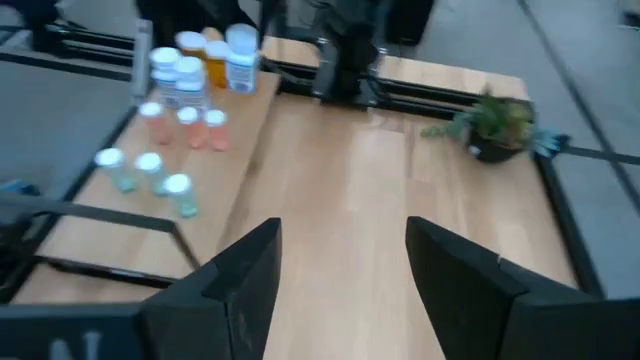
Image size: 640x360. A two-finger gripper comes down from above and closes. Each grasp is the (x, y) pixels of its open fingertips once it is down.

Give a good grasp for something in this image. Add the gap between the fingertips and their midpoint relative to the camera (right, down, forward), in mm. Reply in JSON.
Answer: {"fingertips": [[164, 205], [203, 189]], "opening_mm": 48, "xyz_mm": [-164, 23, 389]}

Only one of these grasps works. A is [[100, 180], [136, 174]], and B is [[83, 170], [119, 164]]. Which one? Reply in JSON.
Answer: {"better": "A", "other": "finger_hits_object"}

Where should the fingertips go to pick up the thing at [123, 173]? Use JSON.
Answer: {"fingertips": [[99, 181], [137, 163]]}

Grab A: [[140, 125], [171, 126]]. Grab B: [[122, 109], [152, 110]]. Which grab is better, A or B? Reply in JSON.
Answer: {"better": "A", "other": "misses"}

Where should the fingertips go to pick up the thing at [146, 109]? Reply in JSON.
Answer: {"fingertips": [[139, 129], [173, 119]]}

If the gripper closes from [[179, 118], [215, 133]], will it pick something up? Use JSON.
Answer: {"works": false, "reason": "blocked"}

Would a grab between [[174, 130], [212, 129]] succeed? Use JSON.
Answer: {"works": true}

